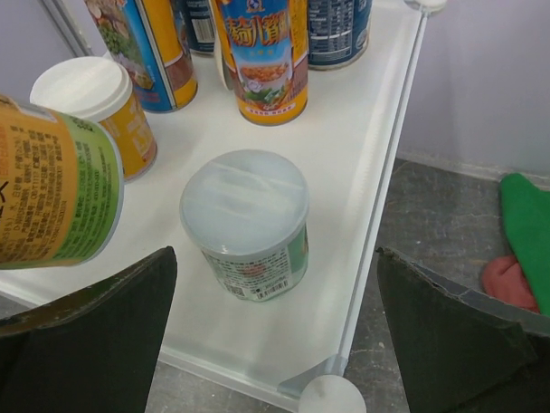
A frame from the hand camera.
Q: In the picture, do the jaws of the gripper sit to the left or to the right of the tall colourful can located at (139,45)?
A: right
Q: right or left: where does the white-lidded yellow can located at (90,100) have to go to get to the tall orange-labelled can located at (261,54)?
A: right
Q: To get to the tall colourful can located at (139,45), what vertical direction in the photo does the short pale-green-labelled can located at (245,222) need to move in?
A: up
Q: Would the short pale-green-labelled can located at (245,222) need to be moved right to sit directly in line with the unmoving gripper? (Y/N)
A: Y.
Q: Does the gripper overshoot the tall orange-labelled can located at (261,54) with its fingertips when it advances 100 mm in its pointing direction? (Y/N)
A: N.
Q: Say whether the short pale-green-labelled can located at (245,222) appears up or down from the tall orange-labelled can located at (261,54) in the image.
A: down
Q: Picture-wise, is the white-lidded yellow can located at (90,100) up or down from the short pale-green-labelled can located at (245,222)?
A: up
